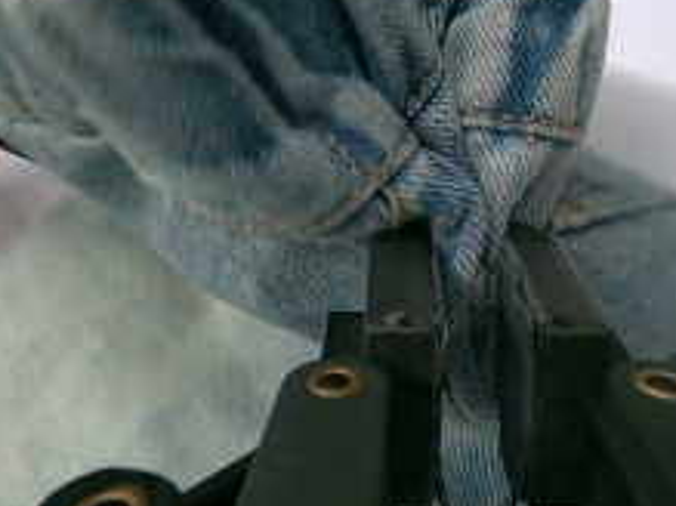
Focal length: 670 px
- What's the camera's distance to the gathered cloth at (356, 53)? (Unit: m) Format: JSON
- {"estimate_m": 0.09}
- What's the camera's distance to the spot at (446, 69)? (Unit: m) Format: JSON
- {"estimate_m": 0.09}
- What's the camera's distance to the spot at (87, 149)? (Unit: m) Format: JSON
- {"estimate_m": 0.11}
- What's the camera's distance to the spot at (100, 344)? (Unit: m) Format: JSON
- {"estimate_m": 0.19}
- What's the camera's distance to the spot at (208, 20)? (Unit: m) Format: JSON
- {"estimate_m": 0.09}
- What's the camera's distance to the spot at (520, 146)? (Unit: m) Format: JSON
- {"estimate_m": 0.09}
